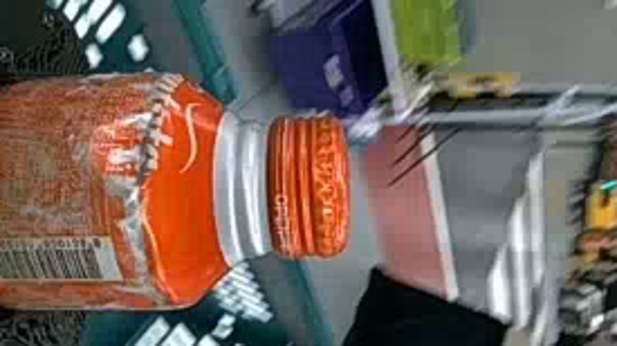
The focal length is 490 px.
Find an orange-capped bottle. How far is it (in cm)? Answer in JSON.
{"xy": [68, 192], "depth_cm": 11.7}
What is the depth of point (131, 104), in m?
0.124
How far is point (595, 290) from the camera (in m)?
5.684
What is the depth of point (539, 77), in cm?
184.0
